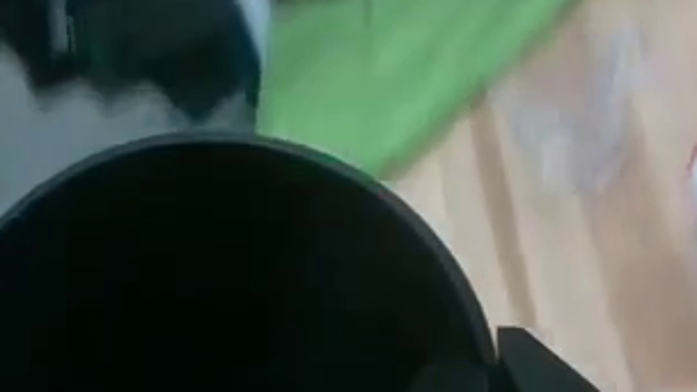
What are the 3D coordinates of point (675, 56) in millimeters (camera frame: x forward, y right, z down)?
(484, 217, -93)

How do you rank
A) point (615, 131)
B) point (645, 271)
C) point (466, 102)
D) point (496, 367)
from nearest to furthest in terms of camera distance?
point (496, 367) → point (645, 271) → point (615, 131) → point (466, 102)

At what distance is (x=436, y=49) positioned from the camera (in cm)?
56.0

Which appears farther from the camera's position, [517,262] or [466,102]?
[466,102]

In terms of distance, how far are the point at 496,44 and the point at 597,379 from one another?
25.4cm

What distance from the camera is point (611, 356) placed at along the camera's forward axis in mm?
406

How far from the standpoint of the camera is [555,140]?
0.491 metres

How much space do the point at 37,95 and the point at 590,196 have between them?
1.734 feet

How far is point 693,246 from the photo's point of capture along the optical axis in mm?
417

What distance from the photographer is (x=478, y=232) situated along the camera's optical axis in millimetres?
482

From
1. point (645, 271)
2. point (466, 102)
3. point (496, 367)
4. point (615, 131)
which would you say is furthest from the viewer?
point (466, 102)

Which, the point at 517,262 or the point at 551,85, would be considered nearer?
the point at 517,262

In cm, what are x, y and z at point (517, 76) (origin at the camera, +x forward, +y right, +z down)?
(53.0, 12.1, -8.5)

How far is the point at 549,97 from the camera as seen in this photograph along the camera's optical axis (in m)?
0.511

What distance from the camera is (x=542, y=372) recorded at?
8.6 centimetres

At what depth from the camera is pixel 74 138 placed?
2106 millimetres

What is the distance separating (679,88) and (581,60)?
7.2 centimetres

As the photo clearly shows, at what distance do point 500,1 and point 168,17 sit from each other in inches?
12.65

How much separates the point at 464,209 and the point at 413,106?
0.093 metres

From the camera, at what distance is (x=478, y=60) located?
21.25 inches

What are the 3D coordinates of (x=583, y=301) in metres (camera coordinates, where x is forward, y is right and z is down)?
(0.429, 0.139, 0.062)

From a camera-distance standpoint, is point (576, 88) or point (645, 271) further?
point (576, 88)
